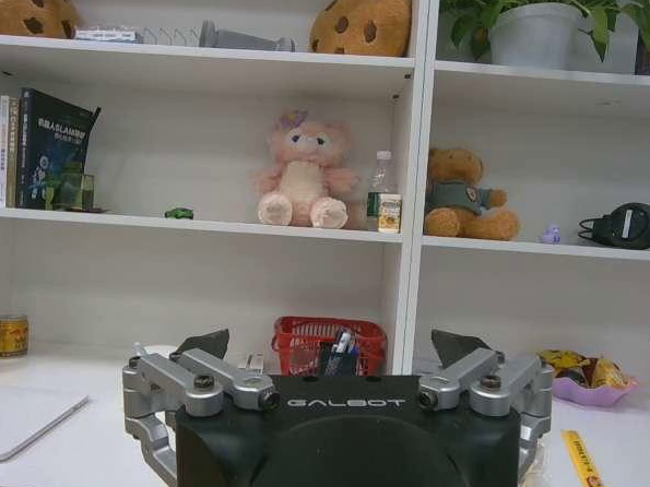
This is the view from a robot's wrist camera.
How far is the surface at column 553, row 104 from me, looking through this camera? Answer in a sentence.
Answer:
The camera is 100.2 cm from the surface at column 553, row 104.
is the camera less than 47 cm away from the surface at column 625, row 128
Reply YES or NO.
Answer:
NO.
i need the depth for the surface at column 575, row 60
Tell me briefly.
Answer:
104.0 cm.
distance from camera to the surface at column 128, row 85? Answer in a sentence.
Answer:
I'd say 105.2 cm.
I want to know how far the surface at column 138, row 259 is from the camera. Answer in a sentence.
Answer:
Its depth is about 109.1 cm.
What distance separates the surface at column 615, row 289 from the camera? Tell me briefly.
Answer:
Roughly 110.9 cm.
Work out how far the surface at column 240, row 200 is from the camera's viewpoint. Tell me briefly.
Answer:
About 108.7 cm from the camera.
